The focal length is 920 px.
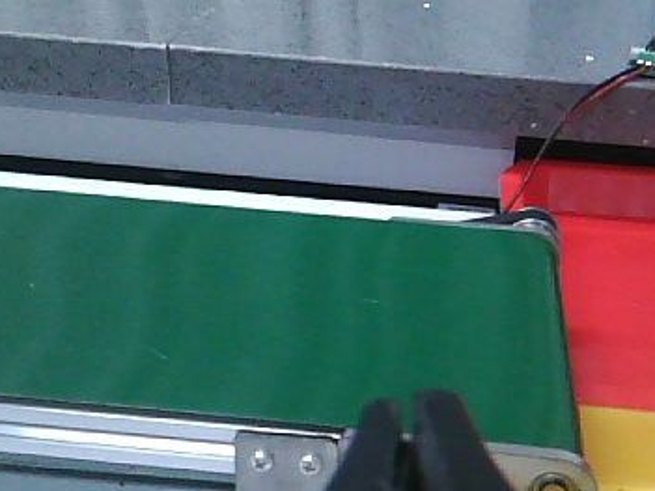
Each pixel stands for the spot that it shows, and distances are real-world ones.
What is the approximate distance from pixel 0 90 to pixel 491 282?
377 millimetres

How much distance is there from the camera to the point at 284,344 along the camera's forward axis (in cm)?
33.6

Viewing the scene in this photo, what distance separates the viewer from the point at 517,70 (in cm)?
55.5

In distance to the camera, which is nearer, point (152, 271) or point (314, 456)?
point (314, 456)

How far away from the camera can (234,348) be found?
1.092 ft

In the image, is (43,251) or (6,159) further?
(6,159)

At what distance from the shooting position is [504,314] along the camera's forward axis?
35.5 centimetres

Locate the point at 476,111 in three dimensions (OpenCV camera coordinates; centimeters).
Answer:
(9.2, -8.3, 55.7)

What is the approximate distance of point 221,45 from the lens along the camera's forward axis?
581mm

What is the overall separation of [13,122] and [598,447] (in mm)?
437

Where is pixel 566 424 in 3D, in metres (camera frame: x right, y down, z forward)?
(0.078, 0.058, 0.296)

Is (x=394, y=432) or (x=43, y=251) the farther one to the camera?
(x=43, y=251)

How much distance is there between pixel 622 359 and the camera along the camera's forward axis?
1.451ft

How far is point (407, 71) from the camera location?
0.55 meters

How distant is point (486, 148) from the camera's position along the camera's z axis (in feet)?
1.90

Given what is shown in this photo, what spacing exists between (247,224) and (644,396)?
0.19 metres

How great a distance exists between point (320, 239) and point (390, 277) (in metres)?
0.04

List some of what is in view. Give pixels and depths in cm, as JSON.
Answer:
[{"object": "belt", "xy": [187, 305], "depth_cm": 35.8}]
